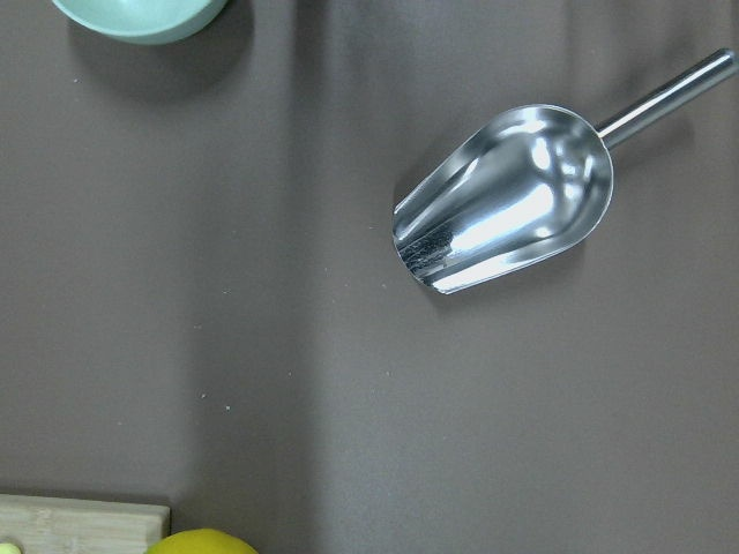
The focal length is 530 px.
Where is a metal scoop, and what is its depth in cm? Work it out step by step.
Pixel: (524, 189)
Edges: (545, 105), (596, 225)
Apparent size = √((596 - 545)² + (225 - 105)²) = 130 px
True size ≈ 8.5 cm
Depth = focal length × true size / apparent size = 530 × 8.5 / 130 = 34.7 cm
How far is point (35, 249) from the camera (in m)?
0.387
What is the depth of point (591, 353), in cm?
37.9
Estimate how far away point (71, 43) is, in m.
0.387
